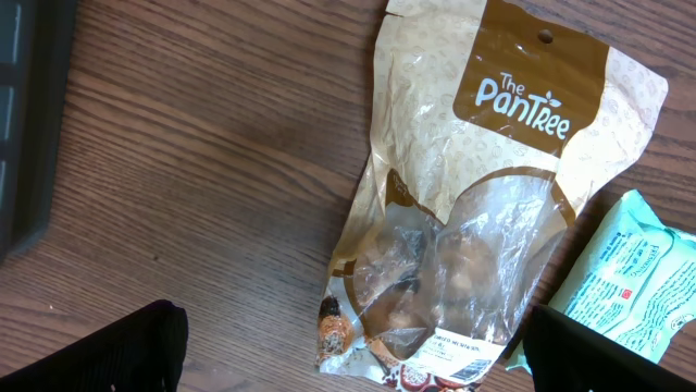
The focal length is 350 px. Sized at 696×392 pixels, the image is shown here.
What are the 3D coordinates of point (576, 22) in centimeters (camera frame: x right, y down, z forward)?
(12.2, -9.3, 18.7)

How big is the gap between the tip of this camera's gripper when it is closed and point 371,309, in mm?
104

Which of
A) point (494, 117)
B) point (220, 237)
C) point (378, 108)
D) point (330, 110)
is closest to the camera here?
point (494, 117)

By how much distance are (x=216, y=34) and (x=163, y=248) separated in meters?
0.137

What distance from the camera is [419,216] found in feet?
0.594

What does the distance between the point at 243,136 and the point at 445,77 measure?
119 mm

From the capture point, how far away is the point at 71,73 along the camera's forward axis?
0.206 metres

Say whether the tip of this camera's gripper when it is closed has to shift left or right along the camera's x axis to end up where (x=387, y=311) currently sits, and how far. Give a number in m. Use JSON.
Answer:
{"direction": "right", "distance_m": 0.022}

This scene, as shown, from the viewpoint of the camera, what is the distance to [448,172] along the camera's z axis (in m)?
0.169

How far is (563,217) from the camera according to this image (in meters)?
0.187

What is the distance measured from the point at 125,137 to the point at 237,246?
0.310ft

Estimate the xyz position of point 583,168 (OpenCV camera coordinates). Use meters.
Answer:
(0.121, -0.015, 0.181)

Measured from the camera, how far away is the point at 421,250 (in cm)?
18.5

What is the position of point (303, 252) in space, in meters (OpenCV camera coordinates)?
(-0.029, 0.035, 0.225)

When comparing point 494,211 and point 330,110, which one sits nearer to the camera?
point 494,211

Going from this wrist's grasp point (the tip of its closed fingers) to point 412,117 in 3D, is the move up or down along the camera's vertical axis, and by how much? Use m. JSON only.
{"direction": "up", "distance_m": 0.071}

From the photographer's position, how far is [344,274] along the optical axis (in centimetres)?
19.4

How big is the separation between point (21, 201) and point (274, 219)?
137 millimetres

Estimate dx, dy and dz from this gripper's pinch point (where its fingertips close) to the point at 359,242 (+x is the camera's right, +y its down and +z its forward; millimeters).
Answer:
(7, -8, 103)

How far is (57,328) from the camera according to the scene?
248 mm

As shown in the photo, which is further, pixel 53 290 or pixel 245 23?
pixel 53 290

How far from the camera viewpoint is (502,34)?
0.163 meters

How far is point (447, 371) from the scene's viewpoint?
0.643ft

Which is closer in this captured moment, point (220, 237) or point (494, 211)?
point (494, 211)

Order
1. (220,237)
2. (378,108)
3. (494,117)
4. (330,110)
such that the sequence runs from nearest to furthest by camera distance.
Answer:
(494,117)
(378,108)
(330,110)
(220,237)

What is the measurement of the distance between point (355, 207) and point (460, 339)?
9.1 centimetres

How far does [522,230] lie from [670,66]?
12.1cm
